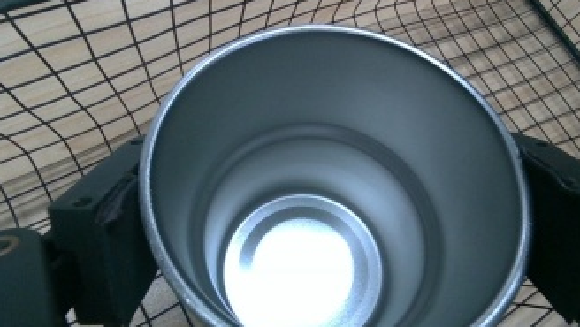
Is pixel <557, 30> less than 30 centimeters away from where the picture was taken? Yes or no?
yes
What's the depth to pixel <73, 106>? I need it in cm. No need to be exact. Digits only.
17
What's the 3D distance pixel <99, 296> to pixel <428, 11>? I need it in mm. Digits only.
213
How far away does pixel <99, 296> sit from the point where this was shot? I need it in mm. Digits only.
71
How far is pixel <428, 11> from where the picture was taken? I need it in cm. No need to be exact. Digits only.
21
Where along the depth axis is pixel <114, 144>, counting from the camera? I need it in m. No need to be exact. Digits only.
0.16
